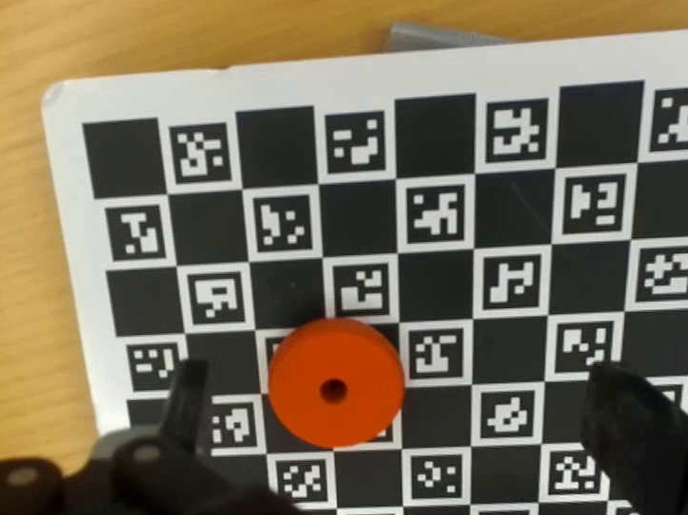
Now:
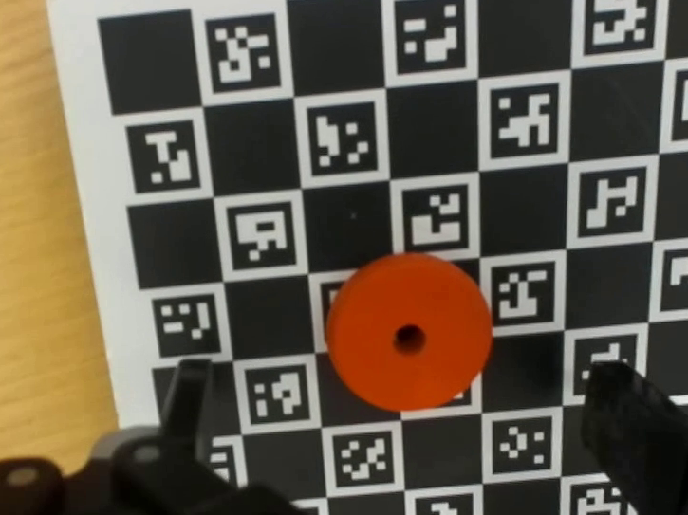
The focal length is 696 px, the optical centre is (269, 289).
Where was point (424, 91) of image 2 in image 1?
[351, 188]
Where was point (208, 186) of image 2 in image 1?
[172, 257]
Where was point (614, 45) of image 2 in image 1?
[511, 155]
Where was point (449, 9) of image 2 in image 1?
[371, 123]
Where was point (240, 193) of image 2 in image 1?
[198, 264]
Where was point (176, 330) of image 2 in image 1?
[146, 370]
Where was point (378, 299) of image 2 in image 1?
[313, 352]
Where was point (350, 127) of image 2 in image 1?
[289, 214]
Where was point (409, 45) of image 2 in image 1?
[337, 151]
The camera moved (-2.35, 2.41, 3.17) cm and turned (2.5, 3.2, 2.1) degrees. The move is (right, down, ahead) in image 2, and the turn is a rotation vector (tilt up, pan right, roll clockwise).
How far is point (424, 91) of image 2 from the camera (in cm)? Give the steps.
In image 1: (351, 188)
Lens distortion: small
Without the rotation = (351, 188) rotated by (-2.5, -3.2, -2.1) degrees = (308, 217)
Disparity in y = 217 - 91 = 126 px
Pixels from centre = 217 - 289 = -72 px
Depth = (focal length × move down - pixels from centre × move ahead) / disparity = (696 × 2.41 - (-72) × 3.17) / 126 = (1677.36 - (-228.24)) / 126 = 1905.6 / 126 = 15.1 cm
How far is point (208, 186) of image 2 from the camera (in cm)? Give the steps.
In image 1: (172, 257)
Lens distortion: small
Without the rotation = (172, 257) rotated by (-2.5, -3.2, -2.1) degrees = (132, 292)
Disparity in y = 292 - 186 = 106 px
Pixels from centre = 292 - 289 = 3 px
Depth = (focal length × move down - pixels from centre × move ahead) / disparity = (696 × 2.41 - 3 × 3.17) / 106 = (1677.36 - 9.51) / 106 = 1667.85 / 106 = 15.7 cm
